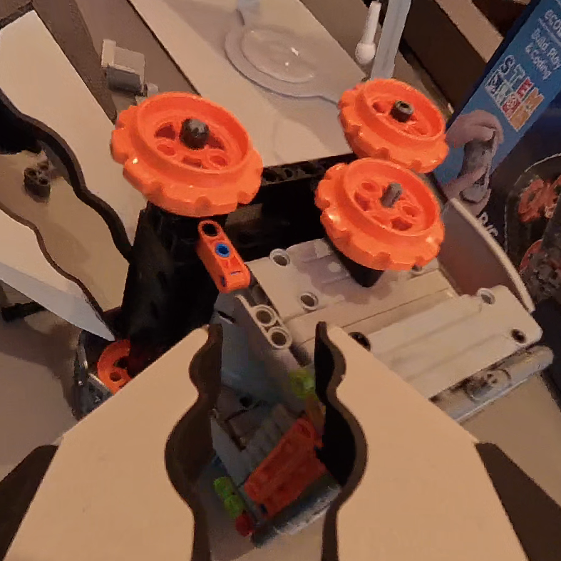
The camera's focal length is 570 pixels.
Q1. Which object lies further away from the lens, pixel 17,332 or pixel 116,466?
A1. pixel 17,332

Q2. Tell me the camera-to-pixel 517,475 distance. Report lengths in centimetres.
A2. 8.5 cm

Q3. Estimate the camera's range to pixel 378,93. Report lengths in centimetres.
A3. 21.0 cm

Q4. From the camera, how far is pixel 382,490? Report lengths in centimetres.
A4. 8.0 cm

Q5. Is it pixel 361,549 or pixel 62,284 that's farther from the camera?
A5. pixel 62,284

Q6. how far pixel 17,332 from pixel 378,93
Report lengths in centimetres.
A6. 18.1 cm

